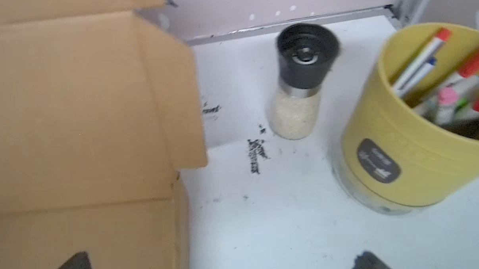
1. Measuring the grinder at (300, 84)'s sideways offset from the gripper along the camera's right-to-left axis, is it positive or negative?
negative
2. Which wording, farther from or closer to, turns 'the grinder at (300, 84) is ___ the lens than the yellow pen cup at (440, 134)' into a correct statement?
farther from
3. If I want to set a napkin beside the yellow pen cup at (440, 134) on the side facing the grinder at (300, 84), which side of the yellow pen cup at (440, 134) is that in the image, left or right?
left
